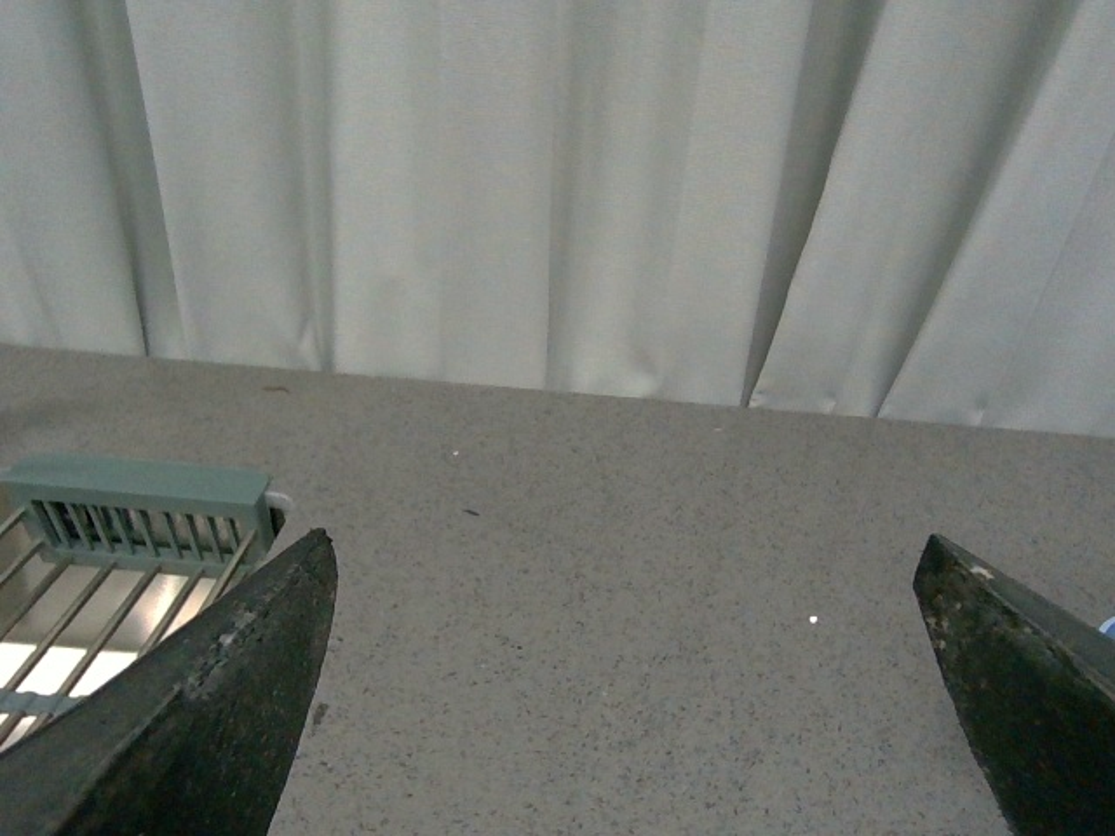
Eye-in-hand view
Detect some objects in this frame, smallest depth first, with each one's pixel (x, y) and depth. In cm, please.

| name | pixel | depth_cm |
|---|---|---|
| green dish rack | [101, 559] | 51.4 |
| white curtain | [896, 208] | 54.5 |

